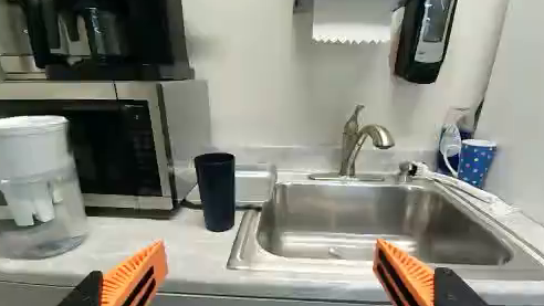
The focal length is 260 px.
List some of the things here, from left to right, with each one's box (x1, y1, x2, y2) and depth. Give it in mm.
- dark blue cup: [195, 152, 236, 232]; 560 mm
- metal faucet: [338, 105, 395, 177]; 838 mm
- blue polka dot cup: [458, 139, 496, 188]; 786 mm

